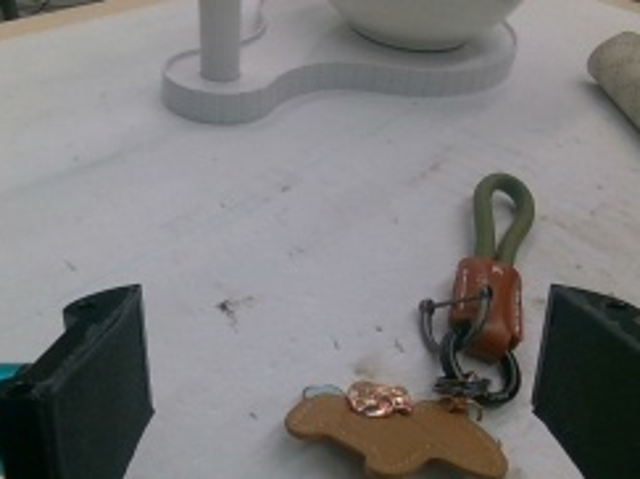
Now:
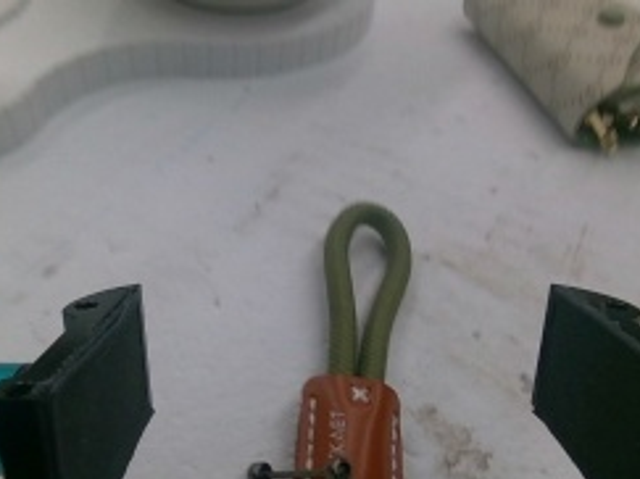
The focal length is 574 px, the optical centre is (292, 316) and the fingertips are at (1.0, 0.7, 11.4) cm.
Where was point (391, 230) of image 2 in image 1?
[521, 194]
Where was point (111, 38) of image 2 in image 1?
[324, 57]
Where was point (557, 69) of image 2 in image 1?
out of view
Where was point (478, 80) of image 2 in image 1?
[594, 117]
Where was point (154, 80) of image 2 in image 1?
[349, 90]
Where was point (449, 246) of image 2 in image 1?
[562, 213]
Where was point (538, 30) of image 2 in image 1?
out of view
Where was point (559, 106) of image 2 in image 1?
out of view
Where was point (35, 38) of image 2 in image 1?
[274, 52]
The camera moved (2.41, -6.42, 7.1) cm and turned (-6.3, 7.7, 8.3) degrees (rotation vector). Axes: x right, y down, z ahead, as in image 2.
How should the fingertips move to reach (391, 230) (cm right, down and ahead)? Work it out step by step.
Match in image 1: (521, 194)
Lens distortion: small
Corrected for the turn = (521, 194) rotated by (6.3, -7.7, -8.3) degrees = (418, 106)
Shift in y = 106 - 230 = -124 px
Pixels from centre = 106 - 316 = -210 px
Depth = (focal length × move down - pixels from centre × move ahead) / shift = (574 × (-6.42) - (-210) × 7.1) / (-124) = (-3685.08 - (-1491)) / (-124) = -2194.08 / (-124) = 17.7 cm
Right of the camera = (x - centre x) × depth / focal length = (391 - 292) × 17.7 / 574 = 3.1 cm
Down from the camera = (y - centre y) × depth / focal length = (230 - 316) × 17.7 / 574 = -2.7 cm
Offset = (right, down, depth) - fingertips = (3.1, -2.7, 17.7) - (1.0, 0.7, 11.4) = (2.1, -3.4, 6.3) cm
Is that point where the fingertips would close? no
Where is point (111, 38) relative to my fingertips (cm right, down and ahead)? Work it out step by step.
Match in image 1: (324, 57)
Lens distortion: small
Corrected for the turn = (324, 57) rotated by (6.3, -7.7, -8.3) degrees = (201, -21)
Shift in x = 201 - 111 = 90 px
Pixels from centre = 201 - 292 = -91 px
Depth = (focal length × move right - pixels from centre × move ahead) / shift = (574 × 2.41 - (-91) × 7.1) / 90 = (1383.34 - (-646.1)) / 90 = 2029.44 / 90 = 22.5 cm
Right of the camera ≈ -7.2 cm
Down from the camera ≈ -11.1 cm
Offset = (right, down, depth) - fingertips = (-7.2, -11.1, 22.5) - (1.0, 0.7, 11.4) = (-8.2, -11.8, 11.1) cm
Is that point where the fingertips would close? no
